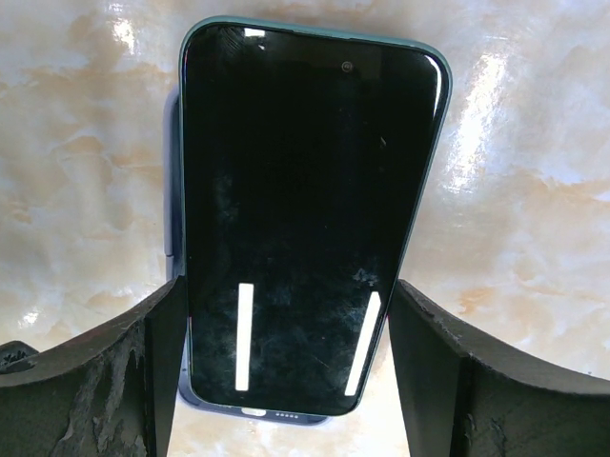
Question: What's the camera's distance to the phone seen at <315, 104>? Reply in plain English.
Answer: The distance from the camera to the phone seen at <315, 104> comes out to 11.1 cm.

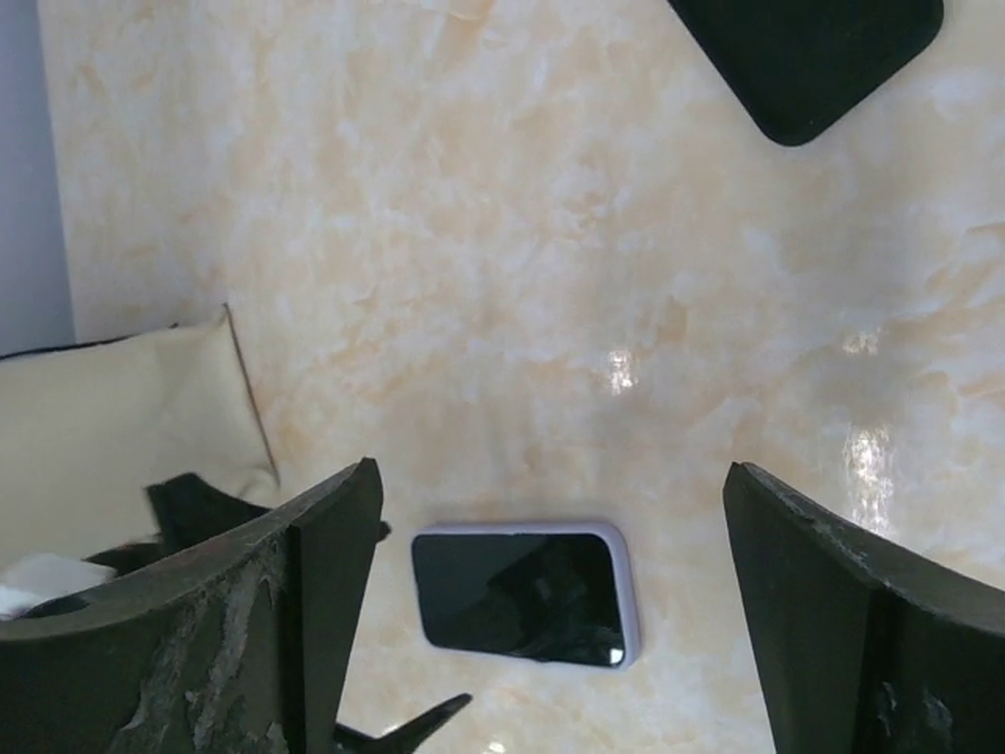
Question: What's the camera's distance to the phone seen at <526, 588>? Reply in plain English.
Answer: The distance from the camera to the phone seen at <526, 588> comes out to 37.3 cm.

